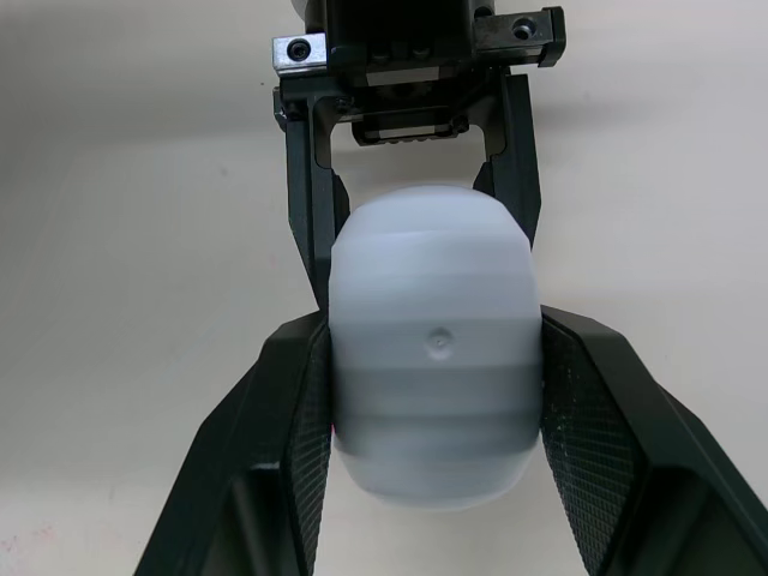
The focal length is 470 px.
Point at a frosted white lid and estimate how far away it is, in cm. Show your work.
Position in the image: (432, 396)
Opposite edges: (333, 345), (540, 345)
Span in pixels = 540 - 333 = 207 px
Physical span ≈ 3.9 cm
Depth = focal length · physical span / span in pixels = 470 · 3.9 / 207 = 8.9 cm
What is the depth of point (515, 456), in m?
0.087
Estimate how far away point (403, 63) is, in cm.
12.1
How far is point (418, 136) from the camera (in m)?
0.172
